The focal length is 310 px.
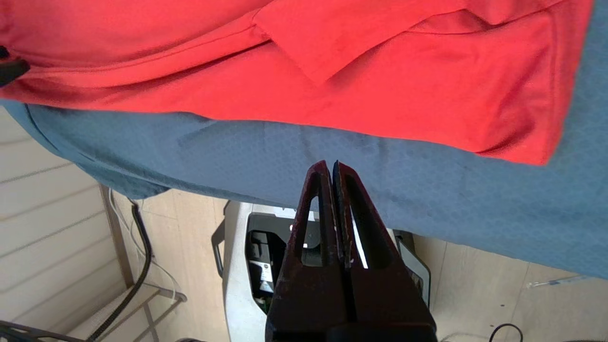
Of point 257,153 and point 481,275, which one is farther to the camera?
point 481,275

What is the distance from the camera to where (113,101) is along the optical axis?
1.009ft

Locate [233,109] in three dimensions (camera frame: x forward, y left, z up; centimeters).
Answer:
(27.3, 6.3, 5.6)

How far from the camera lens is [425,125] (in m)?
0.214

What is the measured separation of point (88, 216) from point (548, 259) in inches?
61.72

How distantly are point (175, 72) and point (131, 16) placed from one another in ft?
0.207

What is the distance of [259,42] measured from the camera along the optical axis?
23.9 centimetres

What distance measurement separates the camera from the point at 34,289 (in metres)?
1.186

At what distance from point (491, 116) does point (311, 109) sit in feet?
0.422

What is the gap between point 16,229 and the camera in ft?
3.623

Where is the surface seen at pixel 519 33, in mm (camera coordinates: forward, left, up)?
(173, -123, 80)

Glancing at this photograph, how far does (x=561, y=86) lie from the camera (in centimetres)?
17.1

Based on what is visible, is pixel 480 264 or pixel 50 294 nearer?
pixel 480 264

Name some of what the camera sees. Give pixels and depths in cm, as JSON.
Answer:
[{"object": "sheet", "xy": [285, 152], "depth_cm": 28.9}, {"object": "red cloth", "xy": [380, 71], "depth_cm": 21.7}]

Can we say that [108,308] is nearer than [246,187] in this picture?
No

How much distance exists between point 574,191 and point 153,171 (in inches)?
16.67

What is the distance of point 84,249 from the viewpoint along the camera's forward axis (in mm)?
1327

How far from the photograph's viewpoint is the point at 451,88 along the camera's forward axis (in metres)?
0.199
